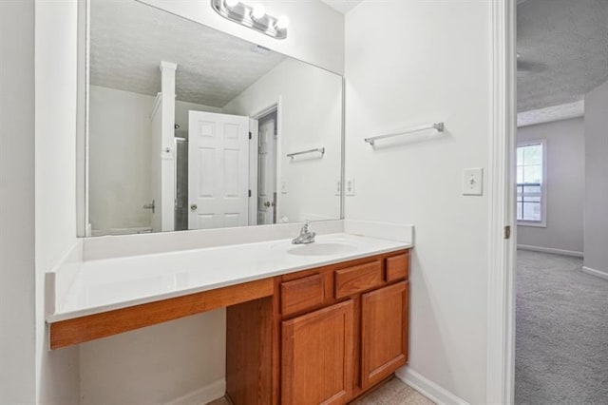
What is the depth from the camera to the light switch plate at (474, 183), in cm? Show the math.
Edges: (472, 168), (472, 195)
Actual span parallel to the image plane: about 13.4 cm
Apparent span = 195 - 168 = 27 px
Focal length: about 280 px
Distance = focal length * actual span / apparent span = 280 * 13.4 / 27 = 139.0 cm
